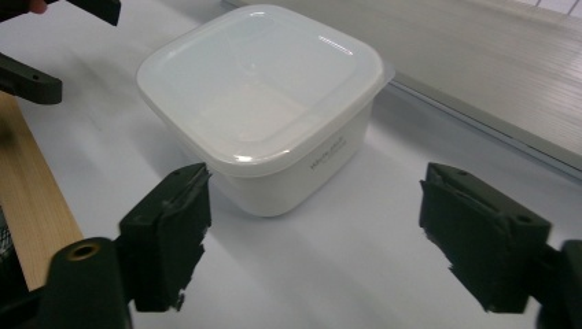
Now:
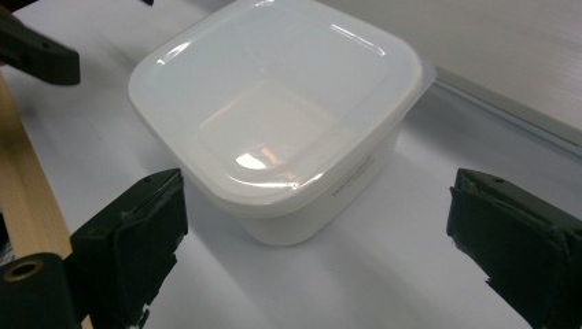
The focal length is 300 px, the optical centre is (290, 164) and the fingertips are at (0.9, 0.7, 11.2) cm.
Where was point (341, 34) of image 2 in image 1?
[317, 40]
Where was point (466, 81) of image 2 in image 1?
[423, 85]
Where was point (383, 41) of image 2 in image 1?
[351, 45]
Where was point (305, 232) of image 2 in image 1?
[286, 203]
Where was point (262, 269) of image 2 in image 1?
[248, 238]
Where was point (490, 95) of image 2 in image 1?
[444, 96]
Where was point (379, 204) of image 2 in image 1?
[352, 187]
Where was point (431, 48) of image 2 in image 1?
[398, 58]
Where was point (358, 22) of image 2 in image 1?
[332, 30]
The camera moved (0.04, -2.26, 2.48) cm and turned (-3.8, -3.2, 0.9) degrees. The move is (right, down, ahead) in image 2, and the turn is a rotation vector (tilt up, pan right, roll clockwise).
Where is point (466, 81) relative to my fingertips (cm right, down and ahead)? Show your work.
Match in image 1: (423, 85)
Lens distortion: small
Without the rotation = (423, 85) rotated by (3.8, 3.2, -0.9) degrees = (445, 58)
Shift in y = 58 - 81 = -23 px
Pixels from centre = 58 - 164 = -106 px
Depth = (focal length * move down - pixels from centre * move ahead) / shift = (300 * (-2.26) - (-106) * 2.48) / (-23) = (-678 - (-262.88)) / (-23) = -415.12 / (-23) = 18.0 cm
Right of the camera = (x - centre x) * depth / focal length = (466 - 290) * 18.0 / 300 = 10.6 cm
Down from the camera = (y - centre y) * depth / focal length = (81 - 164) * 18.0 / 300 = -5.0 cm
From the fingertips = (right, down, depth) - fingertips = (10.6, -5.0, 18.0) - (0.9, 0.7, 11.2) = (9.7, -5.7, 6.8) cm
Between the fingers? no
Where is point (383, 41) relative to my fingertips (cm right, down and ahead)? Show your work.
Match in image 1: (351, 45)
Lens distortion: small
Without the rotation = (351, 45) rotated by (3.8, 3.2, -0.9) degrees = (369, 18)
Shift in y = 18 - 41 = -23 px
Pixels from centre = 18 - 164 = -146 px
Depth = (focal length * move down - pixels from centre * move ahead) / shift = (300 * (-2.26) - (-146) * 2.48) / (-23) = (-678 - (-362.08)) / (-23) = -315.92 / (-23) = 13.7 cm
Right of the camera = (x - centre x) * depth / focal length = (383 - 290) * 13.7 / 300 = 4.2 cm
Down from the camera = (y - centre y) * depth / focal length = (41 - 164) * 13.7 / 300 = -5.6 cm
From the fingertips = (right, down, depth) - fingertips = (4.2, -5.6, 13.7) - (0.9, 0.7, 11.2) = (3.3, -6.3, 2.5) cm
Between the fingers? no
